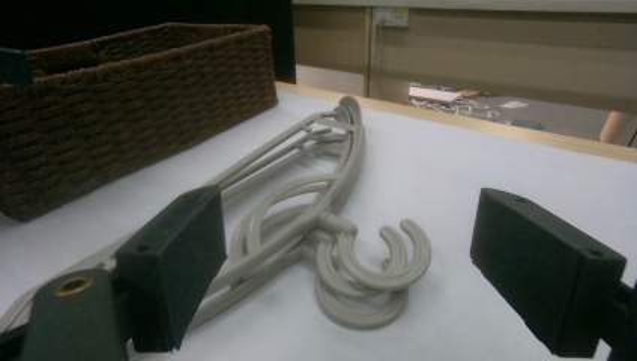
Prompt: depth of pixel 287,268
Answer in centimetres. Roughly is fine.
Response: 25 centimetres.

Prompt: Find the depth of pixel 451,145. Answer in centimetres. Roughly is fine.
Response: 40 centimetres.

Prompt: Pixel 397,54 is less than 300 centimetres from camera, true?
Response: Yes.

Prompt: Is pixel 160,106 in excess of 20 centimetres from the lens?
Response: Yes.

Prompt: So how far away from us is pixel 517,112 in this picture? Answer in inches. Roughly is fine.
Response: 75 inches.

